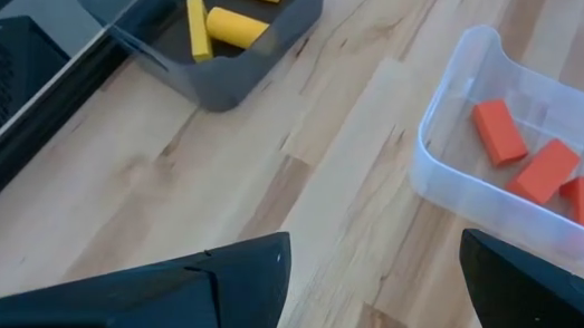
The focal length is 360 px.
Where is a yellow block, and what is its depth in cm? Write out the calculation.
Pixel: (236, 29)
Edge pixels: (230, 43), (240, 15)
Size in the image = √((240 − 230)² + (43 − 15)²) = 30 px
Real size ≈ 2.9 cm
Depth = focal length × real size / size in the image = 360 × 2.9 / 30 = 34.8 cm
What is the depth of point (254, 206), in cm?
31.7
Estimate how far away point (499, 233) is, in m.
0.320
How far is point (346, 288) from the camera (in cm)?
29.7
